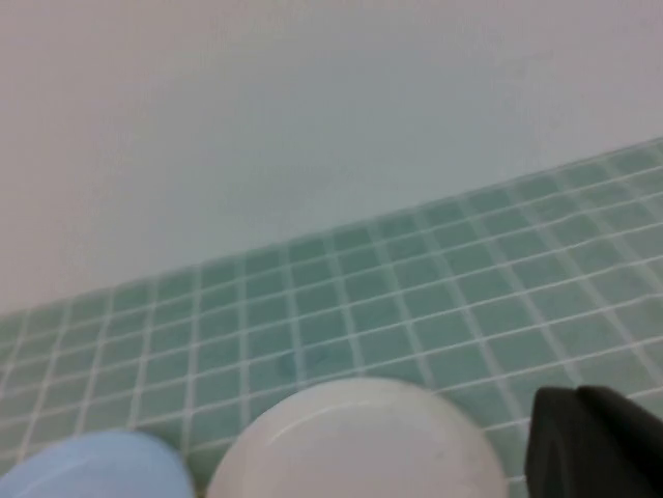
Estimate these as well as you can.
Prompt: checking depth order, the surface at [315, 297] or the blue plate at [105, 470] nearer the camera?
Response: the blue plate at [105, 470]

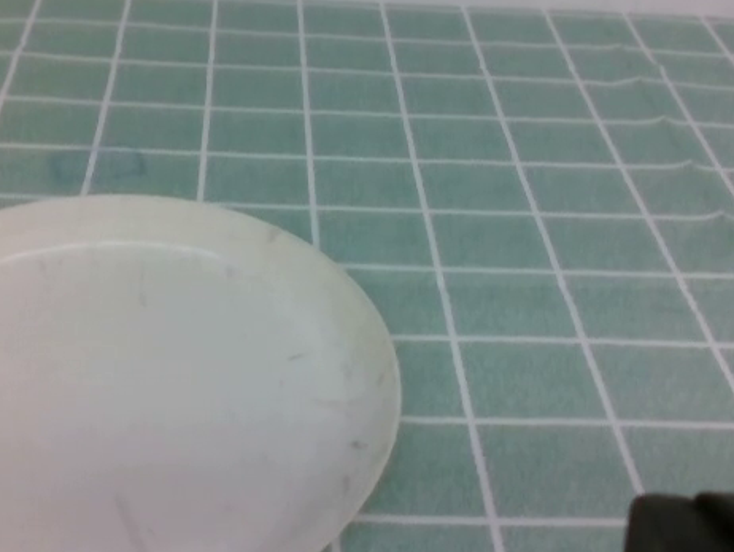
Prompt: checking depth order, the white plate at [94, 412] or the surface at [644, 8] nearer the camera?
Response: the white plate at [94, 412]

